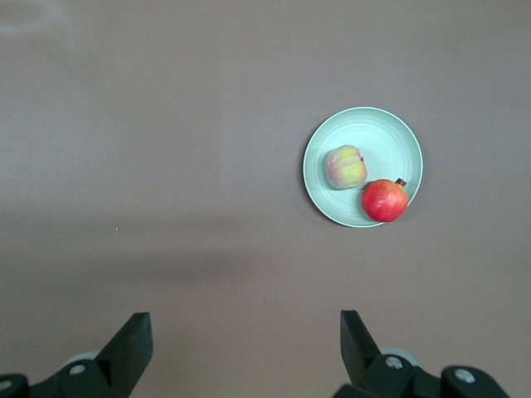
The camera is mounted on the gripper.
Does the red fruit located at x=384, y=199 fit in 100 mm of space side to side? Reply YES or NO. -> YES
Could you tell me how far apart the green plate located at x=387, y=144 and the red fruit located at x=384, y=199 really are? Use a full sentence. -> The distance from the green plate located at x=387, y=144 to the red fruit located at x=384, y=199 is 122 mm.
